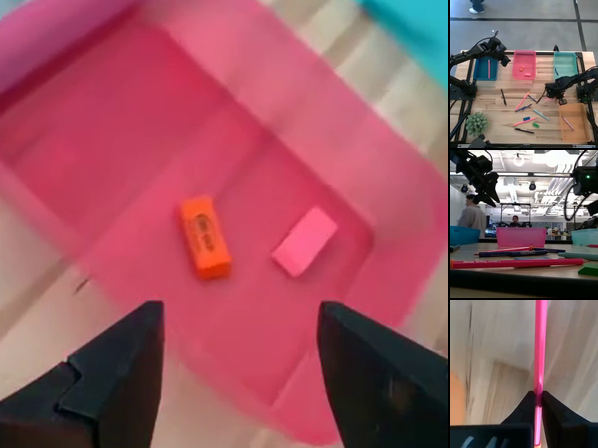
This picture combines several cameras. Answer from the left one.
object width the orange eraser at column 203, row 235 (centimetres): 2.3
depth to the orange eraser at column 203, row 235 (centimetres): 29.3
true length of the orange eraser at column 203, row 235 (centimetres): 5.1
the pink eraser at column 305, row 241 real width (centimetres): 2.5
